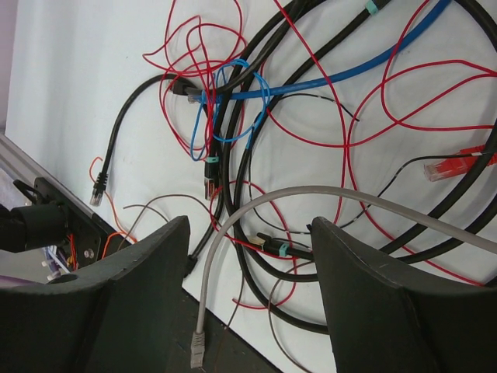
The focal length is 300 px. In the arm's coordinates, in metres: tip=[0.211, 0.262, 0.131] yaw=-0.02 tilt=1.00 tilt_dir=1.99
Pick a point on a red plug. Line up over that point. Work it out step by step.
Red plug: pixel (451, 167)
Going straight down, the gripper lands at: (331, 206)
Error right in the image ≈ 0.082 m
Error up in the image ≈ 0.029 m
Image right, in the arm's axes = (cos(yaw), sin(yaw)) = (cos(-0.02), sin(-0.02)) = (1.000, -0.020)
Image up, in the arm's axes = (-sin(yaw), cos(yaw)) = (0.020, 1.000)
Move = error right × image right + error up × image up = 0.082 × (1.000, -0.020) + 0.029 × (0.020, 1.000) = (0.083, 0.027) m
Target = tip + move = (0.211, 0.262) + (0.083, 0.027) = (0.294, 0.289) m
Distance to move = √(0.083² + 0.027²) = 0.087 m
Lined up to begin with (within 0.02 m)? 0.087 ≥ 0.02, so no
